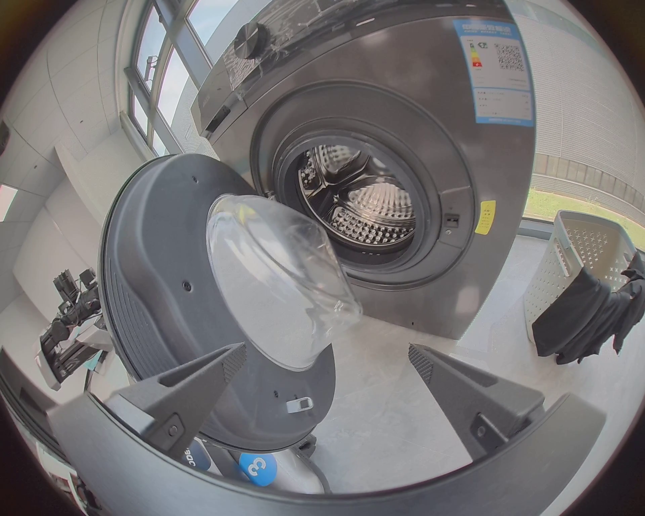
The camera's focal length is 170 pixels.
Estimate the distance between the camera and pixel (364, 337). [m] Use a full sentence.
Answer:
The z-distance from the camera to pixel (364, 337) is 0.602 metres.
Estimate the distance between the camera and pixel (235, 160). [m] Use a full sentence.
Answer:
The z-distance from the camera to pixel (235, 160) is 0.352 metres.
Estimate the distance between the camera and pixel (310, 97). [m] Use a full sentence.
Answer:
The z-distance from the camera to pixel (310, 97) is 0.179 metres.
Estimate the distance between the camera and pixel (476, 232). [m] Use a full sentence.
Answer:
The z-distance from the camera to pixel (476, 232) is 0.198 metres.
Estimate the distance between the camera and pixel (342, 403). [m] Use a full sentence.
Answer:
The z-distance from the camera to pixel (342, 403) is 0.465 metres.
Estimate the distance between the camera and pixel (255, 124). [m] Use a full sentence.
Answer:
The z-distance from the camera to pixel (255, 124) is 0.248 metres.
What's the distance to pixel (411, 128) from the camera position? [m] Use a full sentence.
Answer:
Measured from the camera, pixel (411, 128) is 0.159 metres away.
From pixel (364, 337), how far is pixel (310, 97)? [m] Use a full sentence.
Answer:
Pixel (364, 337) and pixel (310, 97) sit about 0.681 metres from each other.
